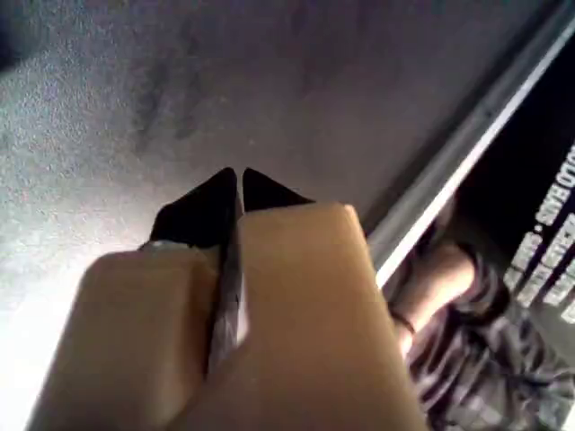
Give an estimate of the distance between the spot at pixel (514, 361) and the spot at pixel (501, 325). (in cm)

approximately 7.0 cm

